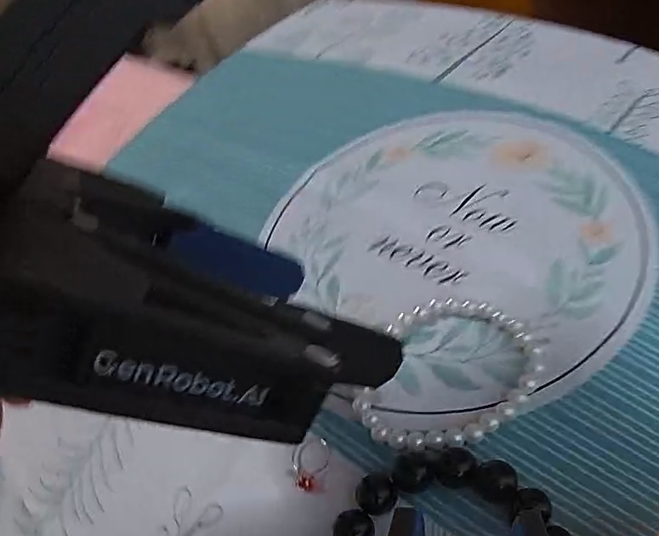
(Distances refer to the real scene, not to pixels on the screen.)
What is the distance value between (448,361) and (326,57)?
31.4cm

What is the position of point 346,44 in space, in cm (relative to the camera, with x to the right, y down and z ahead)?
(0.4, -19.7, 43.2)

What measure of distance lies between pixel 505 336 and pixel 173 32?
6.933ft

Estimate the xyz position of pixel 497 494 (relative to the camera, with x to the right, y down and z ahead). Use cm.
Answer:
(5.6, 7.7, 15.9)

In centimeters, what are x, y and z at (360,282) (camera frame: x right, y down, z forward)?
(1.5, 0.7, 25.2)

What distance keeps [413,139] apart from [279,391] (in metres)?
0.241

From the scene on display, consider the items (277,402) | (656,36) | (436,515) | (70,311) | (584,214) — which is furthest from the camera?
(656,36)

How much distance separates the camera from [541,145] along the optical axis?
10.94 inches

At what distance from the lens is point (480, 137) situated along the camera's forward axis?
0.972ft

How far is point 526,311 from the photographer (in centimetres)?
21.2

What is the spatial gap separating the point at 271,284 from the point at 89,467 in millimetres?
144

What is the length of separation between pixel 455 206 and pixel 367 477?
0.148 m

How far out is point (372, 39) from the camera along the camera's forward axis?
0.424 meters

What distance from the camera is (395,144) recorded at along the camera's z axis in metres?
0.314

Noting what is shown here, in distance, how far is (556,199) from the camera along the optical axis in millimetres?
248

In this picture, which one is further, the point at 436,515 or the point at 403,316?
the point at 403,316

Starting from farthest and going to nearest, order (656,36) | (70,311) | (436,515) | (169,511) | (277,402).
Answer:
(656,36) → (169,511) → (436,515) → (277,402) → (70,311)

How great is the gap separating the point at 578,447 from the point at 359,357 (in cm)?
9.1

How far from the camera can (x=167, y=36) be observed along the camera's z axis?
1972mm

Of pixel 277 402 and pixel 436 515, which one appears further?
pixel 436 515

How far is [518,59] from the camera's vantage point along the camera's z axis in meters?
0.346

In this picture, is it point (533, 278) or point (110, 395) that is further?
point (533, 278)

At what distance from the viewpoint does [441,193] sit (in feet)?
0.897
